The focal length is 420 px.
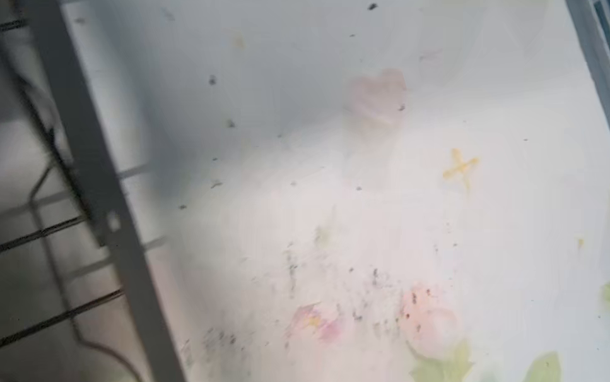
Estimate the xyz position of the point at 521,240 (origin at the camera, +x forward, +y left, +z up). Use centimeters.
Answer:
(25.9, -14.1, -3.0)

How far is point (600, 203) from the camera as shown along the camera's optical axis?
0.265 meters

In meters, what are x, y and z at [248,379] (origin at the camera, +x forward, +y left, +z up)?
(0.239, 0.028, -0.094)

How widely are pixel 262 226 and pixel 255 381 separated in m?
0.077

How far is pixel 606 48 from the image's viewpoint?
323 millimetres

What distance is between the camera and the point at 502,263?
25.6 centimetres

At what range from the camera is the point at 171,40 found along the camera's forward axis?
0.251 metres

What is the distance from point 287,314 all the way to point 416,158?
11.4 cm

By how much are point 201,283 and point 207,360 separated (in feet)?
0.123

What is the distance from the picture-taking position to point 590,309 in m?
0.258

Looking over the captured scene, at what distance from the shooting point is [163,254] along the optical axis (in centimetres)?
24.1

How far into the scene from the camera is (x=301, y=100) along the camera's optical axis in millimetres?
255

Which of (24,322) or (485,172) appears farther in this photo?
(485,172)

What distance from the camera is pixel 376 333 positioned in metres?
0.246

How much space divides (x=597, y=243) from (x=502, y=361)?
100mm

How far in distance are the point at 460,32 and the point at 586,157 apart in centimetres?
11.9

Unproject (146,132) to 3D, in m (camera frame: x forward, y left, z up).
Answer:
(0.245, 0.083, 0.030)

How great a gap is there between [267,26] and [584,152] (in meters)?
0.224

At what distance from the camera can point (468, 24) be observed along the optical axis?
26.9 centimetres

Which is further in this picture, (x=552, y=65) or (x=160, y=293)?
(x=552, y=65)
